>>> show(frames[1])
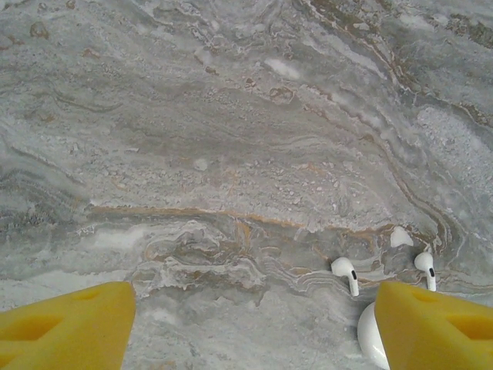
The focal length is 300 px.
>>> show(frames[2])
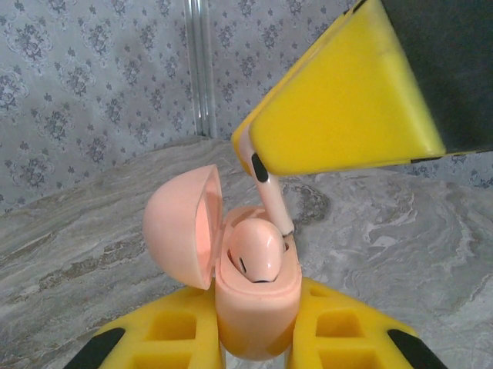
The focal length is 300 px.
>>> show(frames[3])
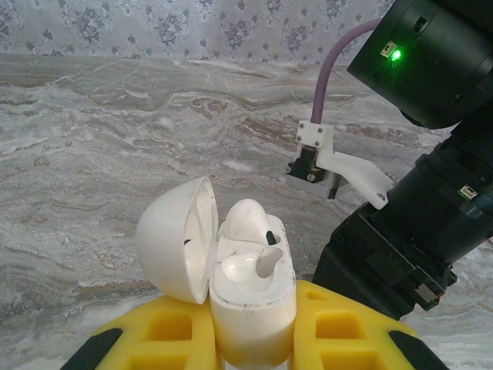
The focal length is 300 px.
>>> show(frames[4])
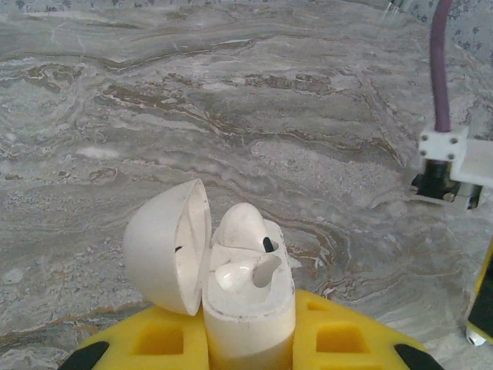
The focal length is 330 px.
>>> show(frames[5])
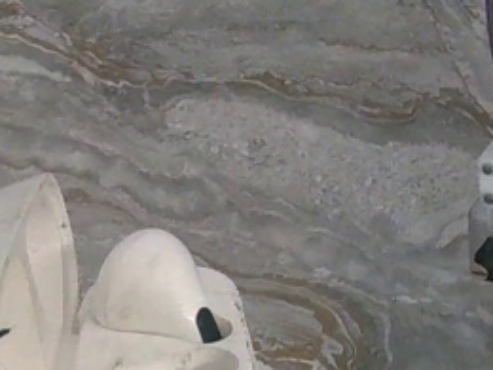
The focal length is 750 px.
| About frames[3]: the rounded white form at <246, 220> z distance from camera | 8.6 centimeters. |
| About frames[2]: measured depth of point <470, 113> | 6.1 centimeters. |
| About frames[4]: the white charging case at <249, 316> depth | 6.1 centimeters. |
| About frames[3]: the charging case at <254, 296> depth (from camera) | 6.4 centimeters. |
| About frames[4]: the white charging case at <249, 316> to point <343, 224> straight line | 23.3 centimeters. |
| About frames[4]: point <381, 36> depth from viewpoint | 56.3 centimeters. |
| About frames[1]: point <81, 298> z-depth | 7.6 centimeters. |
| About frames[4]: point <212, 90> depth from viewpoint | 36.2 centimeters. |
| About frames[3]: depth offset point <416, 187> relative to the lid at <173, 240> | 11.1 centimeters. |
